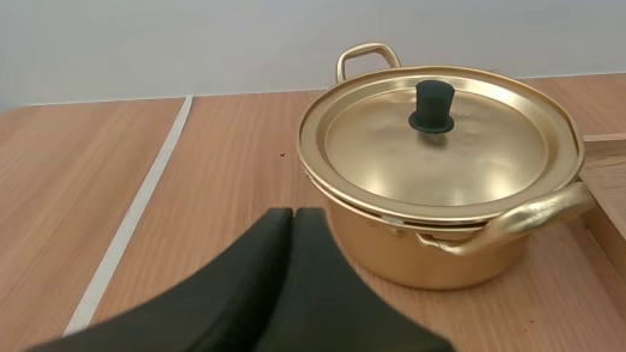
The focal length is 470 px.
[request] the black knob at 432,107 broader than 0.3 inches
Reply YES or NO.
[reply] YES.
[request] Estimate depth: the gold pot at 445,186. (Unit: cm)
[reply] It's about 24.4 centimetres away.
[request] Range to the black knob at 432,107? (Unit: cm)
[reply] About 27.3 centimetres.
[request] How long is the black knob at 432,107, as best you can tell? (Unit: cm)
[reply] Roughly 3.3 centimetres.
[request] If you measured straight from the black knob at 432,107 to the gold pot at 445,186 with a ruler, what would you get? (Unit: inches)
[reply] Straight line: 2.0 inches.
